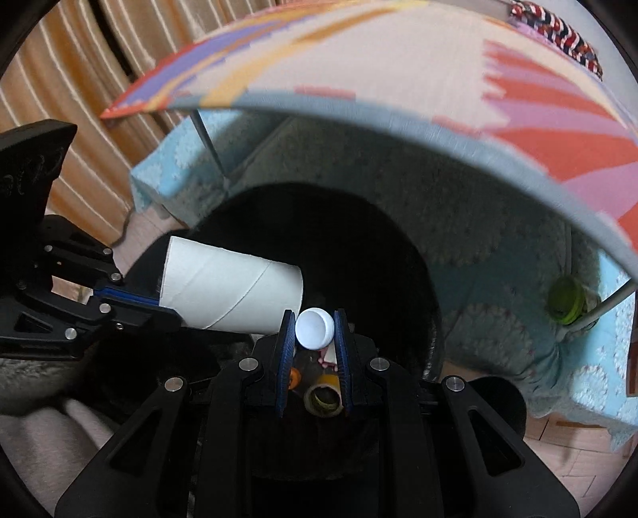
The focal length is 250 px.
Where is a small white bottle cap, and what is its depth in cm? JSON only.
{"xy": [313, 326], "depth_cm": 11.2}
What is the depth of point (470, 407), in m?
0.051
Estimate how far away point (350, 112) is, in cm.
6.9
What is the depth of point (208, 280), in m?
0.138
